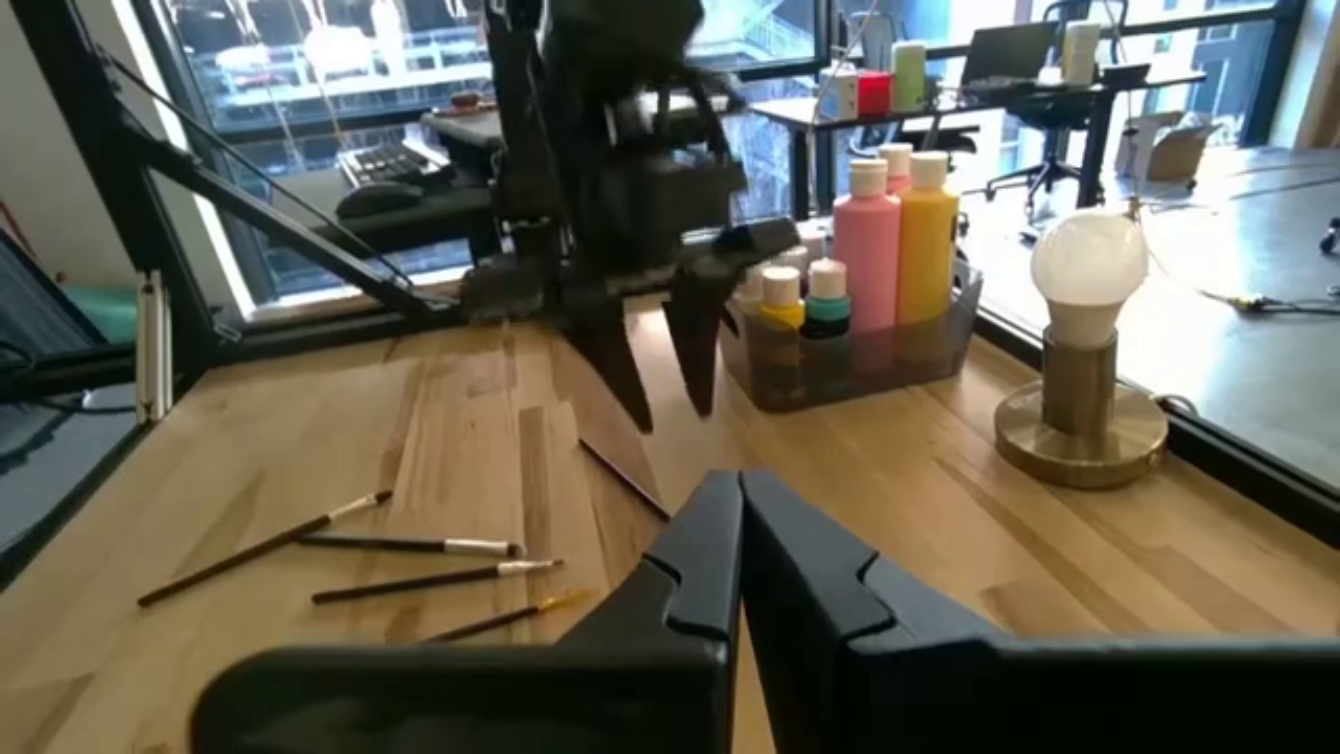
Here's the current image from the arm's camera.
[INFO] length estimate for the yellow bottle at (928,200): 5.0 in
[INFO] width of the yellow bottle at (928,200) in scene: 1.6 in
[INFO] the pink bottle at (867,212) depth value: 19.4 in
